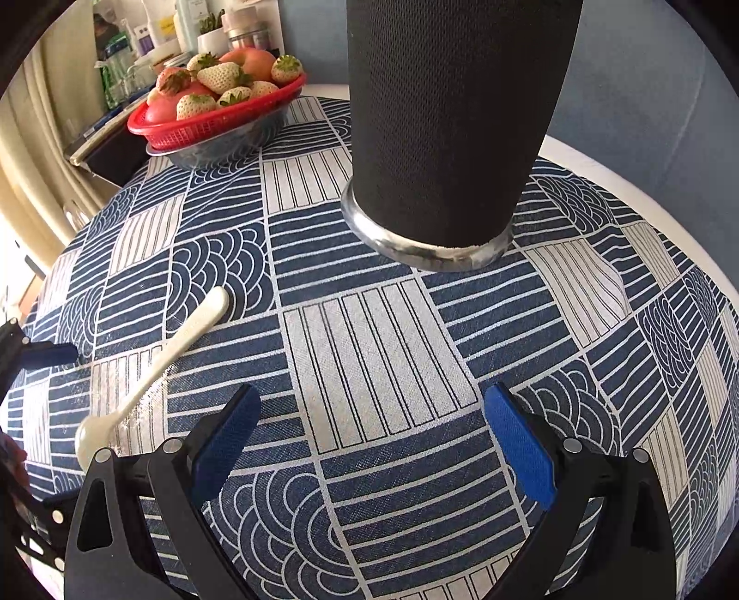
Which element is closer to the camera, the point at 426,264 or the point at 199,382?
the point at 199,382

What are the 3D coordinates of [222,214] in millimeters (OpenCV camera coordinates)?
(-106, -67, 179)

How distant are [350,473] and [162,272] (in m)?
0.17

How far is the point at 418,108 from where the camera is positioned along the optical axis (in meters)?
0.09

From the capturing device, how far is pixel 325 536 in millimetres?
87

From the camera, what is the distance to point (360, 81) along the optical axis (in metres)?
0.10

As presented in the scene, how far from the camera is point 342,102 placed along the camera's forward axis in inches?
10.84

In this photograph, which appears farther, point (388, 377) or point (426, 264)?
point (426, 264)

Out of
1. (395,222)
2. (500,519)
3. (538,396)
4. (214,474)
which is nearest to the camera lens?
(214,474)

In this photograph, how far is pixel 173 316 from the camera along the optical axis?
0.452 feet

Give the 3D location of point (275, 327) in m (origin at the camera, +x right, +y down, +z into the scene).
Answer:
(-0.046, 0.010, 0.135)

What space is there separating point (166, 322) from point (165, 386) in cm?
3.9

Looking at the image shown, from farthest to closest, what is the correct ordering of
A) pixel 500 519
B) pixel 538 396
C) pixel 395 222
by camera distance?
pixel 395 222 → pixel 538 396 → pixel 500 519

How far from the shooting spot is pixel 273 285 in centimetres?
14.7

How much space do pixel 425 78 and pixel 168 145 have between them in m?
0.21

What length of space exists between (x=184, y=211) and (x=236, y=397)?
173mm

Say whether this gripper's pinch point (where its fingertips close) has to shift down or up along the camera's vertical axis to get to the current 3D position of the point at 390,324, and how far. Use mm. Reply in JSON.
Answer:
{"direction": "up", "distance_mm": 28}

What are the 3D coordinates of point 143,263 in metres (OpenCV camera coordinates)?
(-0.167, -0.032, 0.159)

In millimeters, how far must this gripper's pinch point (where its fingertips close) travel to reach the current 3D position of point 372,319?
32

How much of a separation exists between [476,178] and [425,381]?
0.306 ft

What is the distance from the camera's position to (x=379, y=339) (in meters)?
0.13

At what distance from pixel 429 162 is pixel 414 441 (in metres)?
0.12

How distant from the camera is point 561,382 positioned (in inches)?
4.66

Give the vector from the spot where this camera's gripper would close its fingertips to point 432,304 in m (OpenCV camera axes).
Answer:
(0.031, -0.038, 0.012)

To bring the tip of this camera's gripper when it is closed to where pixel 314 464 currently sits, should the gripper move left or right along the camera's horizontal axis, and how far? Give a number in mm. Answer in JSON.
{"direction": "left", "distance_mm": 24}

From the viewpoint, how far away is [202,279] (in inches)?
5.92
